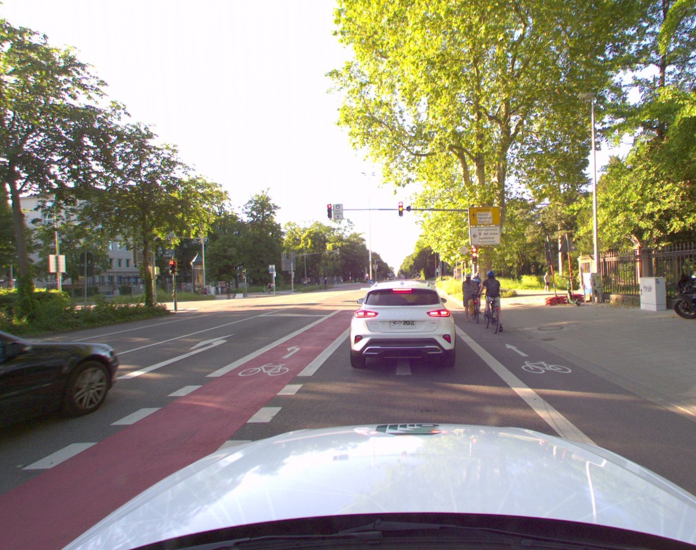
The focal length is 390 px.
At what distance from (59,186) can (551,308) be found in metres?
18.5

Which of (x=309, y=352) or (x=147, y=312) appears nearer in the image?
(x=309, y=352)

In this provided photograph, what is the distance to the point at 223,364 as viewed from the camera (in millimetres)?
7490

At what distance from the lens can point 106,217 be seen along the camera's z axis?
19.9 metres

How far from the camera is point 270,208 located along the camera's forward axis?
65433 millimetres

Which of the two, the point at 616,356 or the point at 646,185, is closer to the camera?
the point at 616,356

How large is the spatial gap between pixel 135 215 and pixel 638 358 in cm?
2103

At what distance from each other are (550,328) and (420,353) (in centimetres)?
608

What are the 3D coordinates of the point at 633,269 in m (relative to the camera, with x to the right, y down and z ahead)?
(10.44, -0.20, 12.84)

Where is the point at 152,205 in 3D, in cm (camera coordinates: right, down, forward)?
(-888, -317, 1951)

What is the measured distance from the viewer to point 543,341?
866 cm

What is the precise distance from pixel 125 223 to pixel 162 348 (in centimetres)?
1375

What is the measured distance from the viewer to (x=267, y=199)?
213 ft

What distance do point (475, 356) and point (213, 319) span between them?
42.0ft

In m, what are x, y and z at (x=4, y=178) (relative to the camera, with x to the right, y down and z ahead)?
(-11.27, -3.18, 14.77)

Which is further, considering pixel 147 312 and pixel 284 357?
pixel 147 312

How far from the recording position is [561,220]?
67915 mm

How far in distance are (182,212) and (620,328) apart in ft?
64.5

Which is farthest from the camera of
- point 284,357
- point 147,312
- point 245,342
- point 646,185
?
point 147,312

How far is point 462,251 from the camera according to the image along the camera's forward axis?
21.8 m

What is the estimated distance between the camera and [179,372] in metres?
7.11

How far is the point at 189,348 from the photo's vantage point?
963cm

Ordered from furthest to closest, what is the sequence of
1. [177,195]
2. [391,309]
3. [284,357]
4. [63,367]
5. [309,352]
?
[177,195]
[309,352]
[284,357]
[391,309]
[63,367]
